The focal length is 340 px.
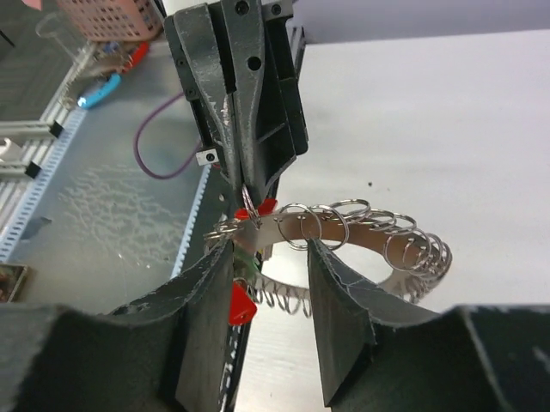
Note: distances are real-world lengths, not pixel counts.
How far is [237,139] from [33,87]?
2816 millimetres

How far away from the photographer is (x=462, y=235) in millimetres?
458

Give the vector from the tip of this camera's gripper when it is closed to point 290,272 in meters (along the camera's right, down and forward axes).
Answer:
(0.025, 0.078, 0.337)

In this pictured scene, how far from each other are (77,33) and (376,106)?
817 millimetres

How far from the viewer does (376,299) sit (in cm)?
8.0

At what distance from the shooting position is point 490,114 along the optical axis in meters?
0.537

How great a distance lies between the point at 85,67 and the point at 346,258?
79.1cm

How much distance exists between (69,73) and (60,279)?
0.565 metres

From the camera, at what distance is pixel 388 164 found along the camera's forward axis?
0.534 metres

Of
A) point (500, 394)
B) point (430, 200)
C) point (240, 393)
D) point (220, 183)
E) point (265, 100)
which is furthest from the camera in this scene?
point (220, 183)

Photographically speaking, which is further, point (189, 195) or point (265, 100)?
point (189, 195)

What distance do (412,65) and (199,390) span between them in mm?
678

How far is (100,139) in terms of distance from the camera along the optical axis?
698mm

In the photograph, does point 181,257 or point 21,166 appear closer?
point 181,257

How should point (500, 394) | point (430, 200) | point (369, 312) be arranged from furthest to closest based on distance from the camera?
1. point (430, 200)
2. point (369, 312)
3. point (500, 394)

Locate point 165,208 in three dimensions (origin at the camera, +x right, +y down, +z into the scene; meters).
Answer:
(-0.190, 0.002, 0.581)

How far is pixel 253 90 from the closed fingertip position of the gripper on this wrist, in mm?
82

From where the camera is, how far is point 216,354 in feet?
0.320

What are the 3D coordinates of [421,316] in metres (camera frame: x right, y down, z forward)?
(0.030, 0.022, 0.068)

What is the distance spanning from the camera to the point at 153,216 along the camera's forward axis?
0.578 metres

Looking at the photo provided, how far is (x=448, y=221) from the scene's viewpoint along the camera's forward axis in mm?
471

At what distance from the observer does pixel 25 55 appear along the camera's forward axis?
253.1 centimetres

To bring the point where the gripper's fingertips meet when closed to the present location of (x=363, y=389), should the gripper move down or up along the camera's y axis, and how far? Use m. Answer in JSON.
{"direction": "down", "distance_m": 0.019}

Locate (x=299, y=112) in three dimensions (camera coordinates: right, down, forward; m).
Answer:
(0.016, -0.061, 0.215)

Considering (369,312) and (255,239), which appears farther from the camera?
(255,239)

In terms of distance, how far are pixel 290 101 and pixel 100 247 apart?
49.2cm

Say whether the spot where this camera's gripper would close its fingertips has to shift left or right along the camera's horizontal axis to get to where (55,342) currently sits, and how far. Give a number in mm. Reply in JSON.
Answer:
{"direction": "left", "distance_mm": 19}
